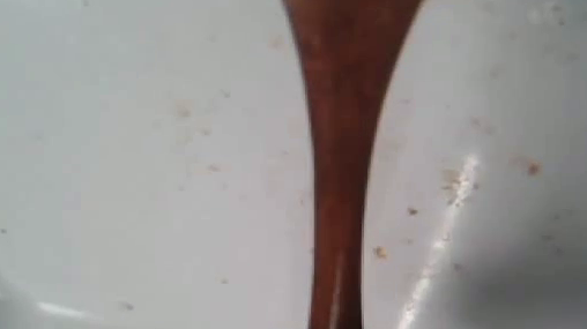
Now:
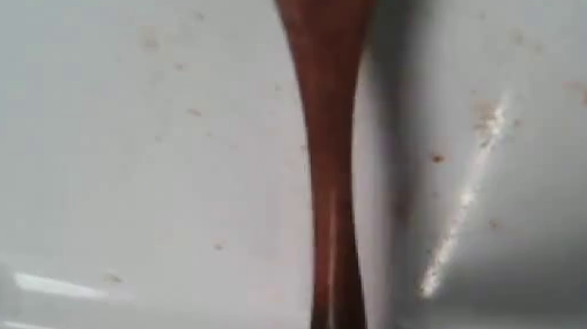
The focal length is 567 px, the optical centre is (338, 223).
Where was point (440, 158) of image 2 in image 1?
[415, 212]
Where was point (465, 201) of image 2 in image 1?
[434, 248]
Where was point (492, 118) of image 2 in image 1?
[457, 182]
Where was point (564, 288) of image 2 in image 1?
[517, 322]
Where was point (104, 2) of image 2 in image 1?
[145, 79]
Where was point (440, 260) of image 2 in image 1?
[414, 297]
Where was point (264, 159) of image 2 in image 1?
[267, 208]
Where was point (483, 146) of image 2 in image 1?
[449, 203]
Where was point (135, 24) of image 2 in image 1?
[169, 97]
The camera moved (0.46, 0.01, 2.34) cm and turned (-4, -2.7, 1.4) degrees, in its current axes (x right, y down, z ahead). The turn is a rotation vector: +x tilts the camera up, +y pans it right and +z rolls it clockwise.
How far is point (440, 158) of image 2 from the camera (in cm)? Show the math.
Same point in image 1: (415, 212)
Lens distortion: small
With the camera's turn undone = (415, 212) rotated by (4, 2.7, -1.4) degrees = (442, 170)
Disparity in y = 170 - 158 = 12 px
Pixels from centre = 170 - 223 = -53 px
Depth = (focal length * move down - pixels from centre * move ahead) / disparity = (567 * 0.01 - (-53) * 2.34) / 12 = (5.67 - (-124.02)) / 12 = 129.69 / 12 = 10.8 cm
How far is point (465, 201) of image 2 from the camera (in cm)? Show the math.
Same point in image 1: (434, 248)
Lens distortion: small
With the camera's turn undone = (434, 248) rotated by (4, 2.7, -1.4) degrees = (462, 206)
Disparity in y = 206 - 201 = 5 px, too small to triangulate
Depth by eye: about 12.0 cm
